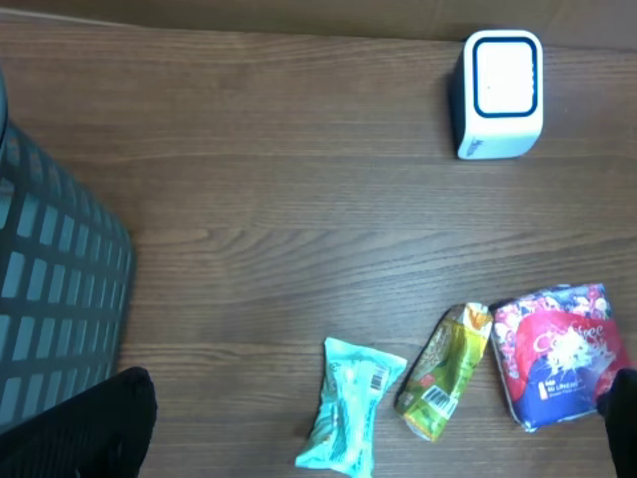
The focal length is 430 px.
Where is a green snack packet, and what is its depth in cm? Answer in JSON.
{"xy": [453, 353], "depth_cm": 42.2}
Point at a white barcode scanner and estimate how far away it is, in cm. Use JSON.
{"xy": [496, 80], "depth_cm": 46.6}
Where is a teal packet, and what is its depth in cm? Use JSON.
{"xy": [364, 371], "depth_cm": 43.1}
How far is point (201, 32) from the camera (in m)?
0.530
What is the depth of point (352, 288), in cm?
47.8
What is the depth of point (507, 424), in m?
0.461
